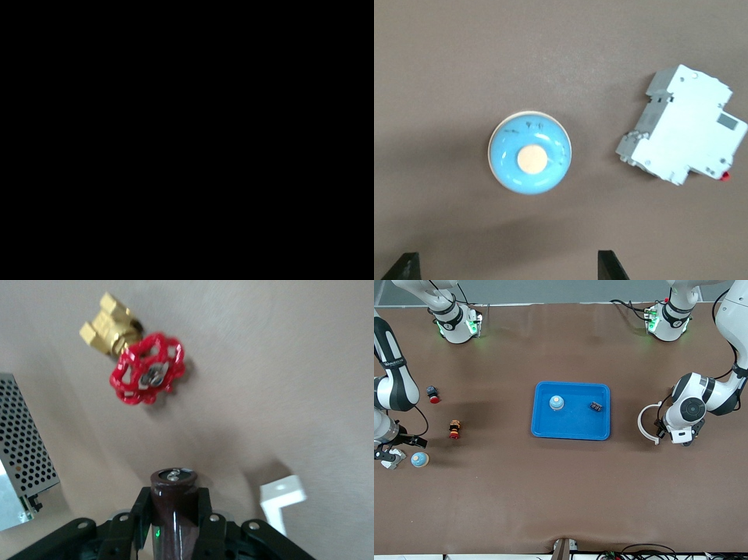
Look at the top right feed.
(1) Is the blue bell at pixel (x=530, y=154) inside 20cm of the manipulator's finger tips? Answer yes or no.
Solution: yes
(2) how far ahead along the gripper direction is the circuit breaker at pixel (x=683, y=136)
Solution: about 0.052m
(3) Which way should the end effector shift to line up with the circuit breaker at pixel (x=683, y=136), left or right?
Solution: right
